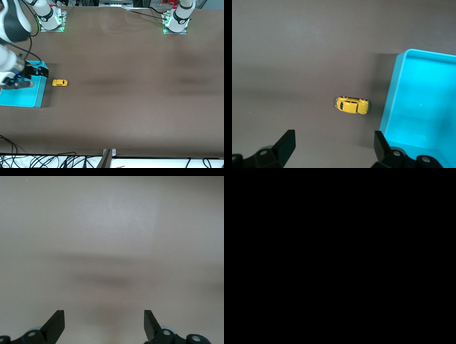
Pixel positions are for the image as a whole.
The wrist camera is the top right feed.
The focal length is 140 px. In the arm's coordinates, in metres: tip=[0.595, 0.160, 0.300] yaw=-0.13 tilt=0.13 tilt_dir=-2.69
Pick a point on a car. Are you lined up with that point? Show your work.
Car: pixel (352, 105)
Where the gripper would land: (349, 86)
Gap right in the image ≈ 0.010 m
Gap up in the image ≈ -0.054 m
Image right, in the arm's axes = (cos(yaw), sin(yaw)) = (cos(-0.13), sin(-0.13)) = (0.992, -0.130)
Image up, in the arm's axes = (-sin(yaw), cos(yaw)) = (0.130, 0.992)
Move = gap right × image right + gap up × image up = 0.010 × (0.992, -0.130) + (-0.054) × (0.130, 0.992) = (0.003, -0.055) m
New position = tip + move = (0.595, 0.160) + (0.003, -0.055) = (0.598, 0.105) m
Distance to move = √(0.003² + (-0.055)²) = 0.055 m
Lined up (within 0.02 m)? 0.055 ≥ 0.02, so no
